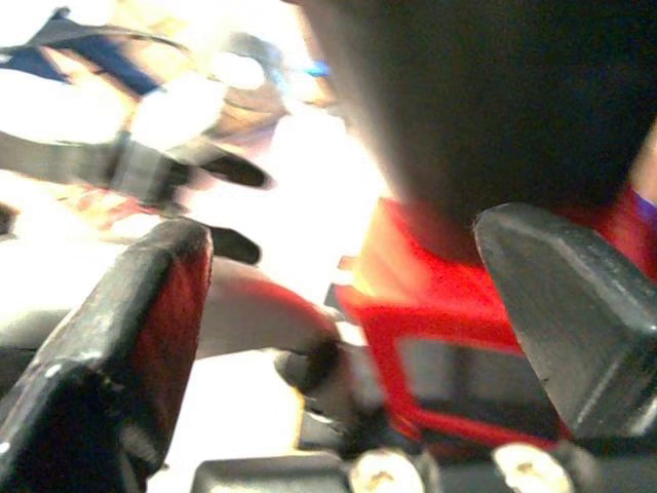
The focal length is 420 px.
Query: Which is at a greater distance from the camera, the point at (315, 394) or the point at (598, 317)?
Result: point at (315, 394)
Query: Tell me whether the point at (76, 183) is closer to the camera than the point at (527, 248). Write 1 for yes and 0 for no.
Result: 0
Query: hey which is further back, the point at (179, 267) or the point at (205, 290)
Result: point at (205, 290)
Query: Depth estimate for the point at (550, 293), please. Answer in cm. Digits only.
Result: 7.6
